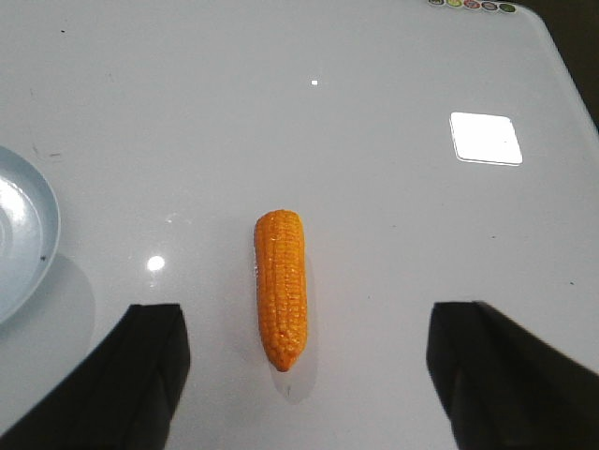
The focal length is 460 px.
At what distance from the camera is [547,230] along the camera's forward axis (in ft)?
1.536

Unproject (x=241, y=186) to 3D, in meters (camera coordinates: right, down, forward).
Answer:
(-0.057, -0.029, 0.470)

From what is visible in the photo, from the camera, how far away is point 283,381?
0.357 metres

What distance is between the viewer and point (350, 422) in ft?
1.125

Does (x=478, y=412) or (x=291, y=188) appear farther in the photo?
(x=291, y=188)

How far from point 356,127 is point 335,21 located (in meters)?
0.221

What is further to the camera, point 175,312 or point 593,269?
point 593,269

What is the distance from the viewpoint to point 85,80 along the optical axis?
1.798 ft

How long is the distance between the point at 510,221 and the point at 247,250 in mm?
267

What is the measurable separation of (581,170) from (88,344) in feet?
1.744

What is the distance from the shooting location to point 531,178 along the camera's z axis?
50.9 cm

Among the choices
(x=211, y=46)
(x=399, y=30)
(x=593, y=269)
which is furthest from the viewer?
(x=399, y=30)

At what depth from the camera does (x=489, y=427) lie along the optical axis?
79mm

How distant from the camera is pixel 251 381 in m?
0.355

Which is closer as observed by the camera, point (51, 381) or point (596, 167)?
point (51, 381)

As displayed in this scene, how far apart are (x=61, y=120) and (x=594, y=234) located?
57.0cm

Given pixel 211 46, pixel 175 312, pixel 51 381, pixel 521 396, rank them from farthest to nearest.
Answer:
pixel 211 46, pixel 51 381, pixel 175 312, pixel 521 396

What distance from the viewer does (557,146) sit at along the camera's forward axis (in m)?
0.545

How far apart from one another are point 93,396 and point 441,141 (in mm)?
509

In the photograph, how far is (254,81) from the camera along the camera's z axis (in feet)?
1.876

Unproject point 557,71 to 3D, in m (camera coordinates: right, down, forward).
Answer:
(0.357, -0.194, 0.636)

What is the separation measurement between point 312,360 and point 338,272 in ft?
0.279

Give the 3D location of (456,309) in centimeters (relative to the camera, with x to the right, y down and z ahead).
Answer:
(3.7, 2.2, 10.7)
